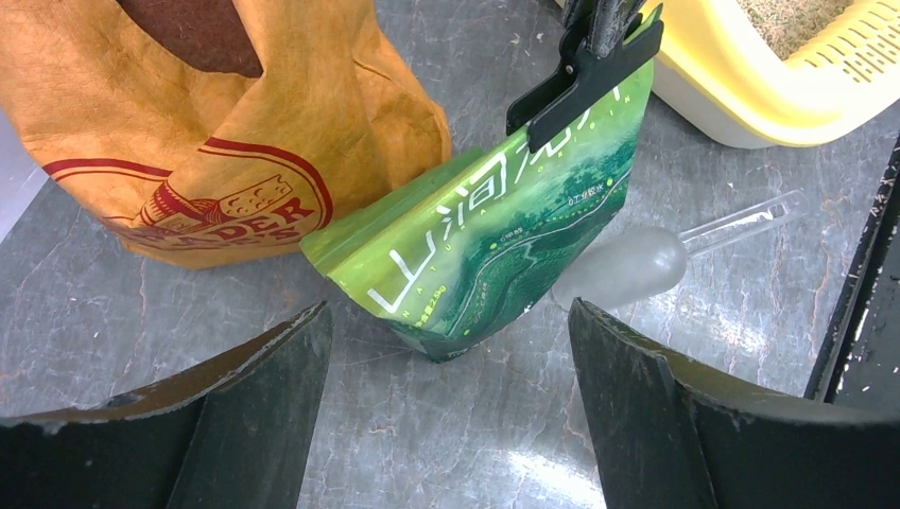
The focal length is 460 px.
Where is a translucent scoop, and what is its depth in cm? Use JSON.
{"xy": [626, 269], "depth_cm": 39.1}
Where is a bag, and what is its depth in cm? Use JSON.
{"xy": [213, 159], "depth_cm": 22.4}
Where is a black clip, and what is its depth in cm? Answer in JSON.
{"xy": [589, 74], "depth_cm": 21.9}
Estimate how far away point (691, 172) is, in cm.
43.0
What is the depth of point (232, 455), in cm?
8.2
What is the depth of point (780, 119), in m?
0.345
